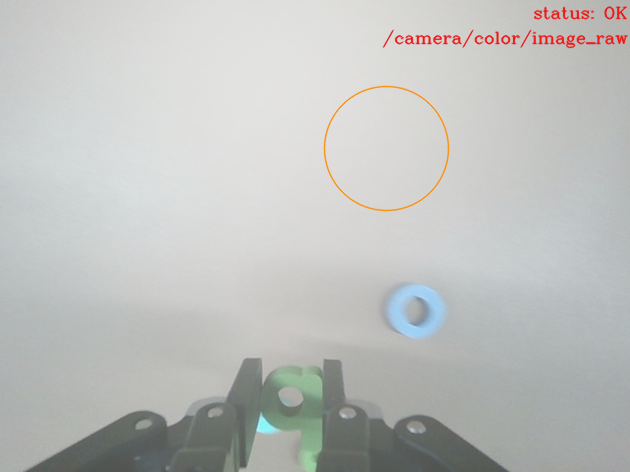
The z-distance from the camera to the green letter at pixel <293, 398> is 6 inches.
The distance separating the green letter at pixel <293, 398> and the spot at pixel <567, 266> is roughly 8 inches.
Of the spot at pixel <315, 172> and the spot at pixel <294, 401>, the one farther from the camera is the spot at pixel <315, 172>.
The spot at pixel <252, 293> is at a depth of 9 inches.
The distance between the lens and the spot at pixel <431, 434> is 4 inches.
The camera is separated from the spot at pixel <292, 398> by 6 inches.
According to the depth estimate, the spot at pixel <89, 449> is 4 inches from the camera.
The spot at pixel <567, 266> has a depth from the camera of 10 inches.
